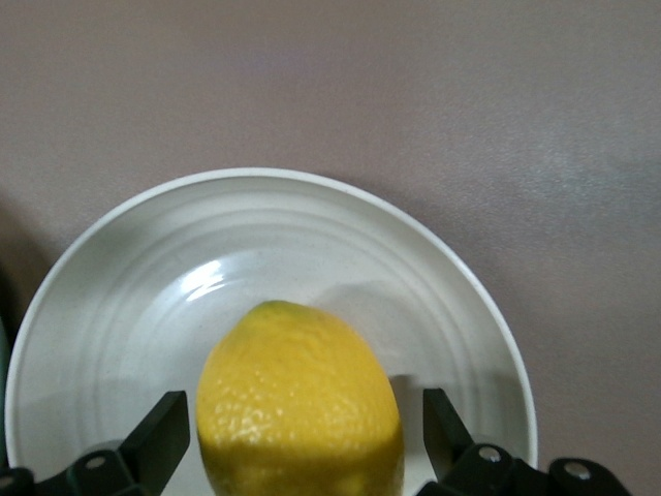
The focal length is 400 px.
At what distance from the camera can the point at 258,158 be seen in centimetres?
16.1

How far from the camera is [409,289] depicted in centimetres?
14.5

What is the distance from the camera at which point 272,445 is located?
0.101m

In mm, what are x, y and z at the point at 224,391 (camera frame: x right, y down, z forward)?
(-30, 39, 108)

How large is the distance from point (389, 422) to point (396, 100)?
0.115m

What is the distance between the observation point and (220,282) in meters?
0.156

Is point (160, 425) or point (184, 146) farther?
point (184, 146)

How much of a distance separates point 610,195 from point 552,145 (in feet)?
0.094

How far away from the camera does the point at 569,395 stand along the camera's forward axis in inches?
5.99

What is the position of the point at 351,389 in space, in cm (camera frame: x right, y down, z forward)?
(0.5, 3.8, 10.9)

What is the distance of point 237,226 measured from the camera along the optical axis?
14.8 centimetres

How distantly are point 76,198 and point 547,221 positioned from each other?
0.194 m

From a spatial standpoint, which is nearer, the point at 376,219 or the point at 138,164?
the point at 376,219

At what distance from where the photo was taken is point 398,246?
13.9 cm

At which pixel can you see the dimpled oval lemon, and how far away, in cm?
[296,398], 10.4 cm

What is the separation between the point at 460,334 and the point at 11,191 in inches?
7.80

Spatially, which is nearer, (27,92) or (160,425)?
(160,425)

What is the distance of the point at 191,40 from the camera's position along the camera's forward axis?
0.532 ft
